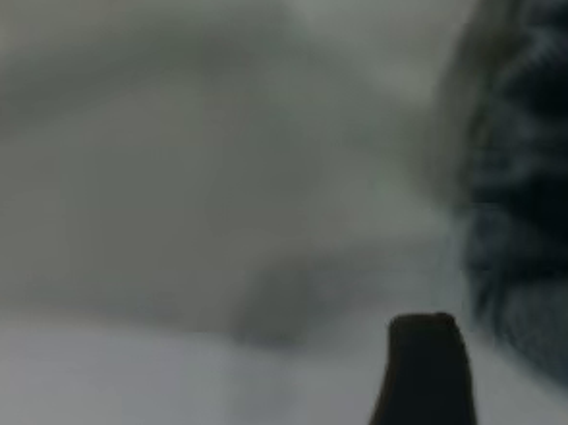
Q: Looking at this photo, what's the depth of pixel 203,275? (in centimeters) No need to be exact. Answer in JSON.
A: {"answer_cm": 12}
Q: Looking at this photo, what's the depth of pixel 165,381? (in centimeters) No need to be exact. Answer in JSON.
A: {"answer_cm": 12}
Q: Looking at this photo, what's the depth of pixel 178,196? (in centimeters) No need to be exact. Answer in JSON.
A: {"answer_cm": 12}
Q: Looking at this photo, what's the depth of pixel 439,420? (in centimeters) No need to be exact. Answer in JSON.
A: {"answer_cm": 10}
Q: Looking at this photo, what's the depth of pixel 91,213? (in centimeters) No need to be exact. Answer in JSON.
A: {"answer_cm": 11}
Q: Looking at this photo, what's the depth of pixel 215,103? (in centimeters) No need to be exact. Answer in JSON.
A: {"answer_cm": 12}
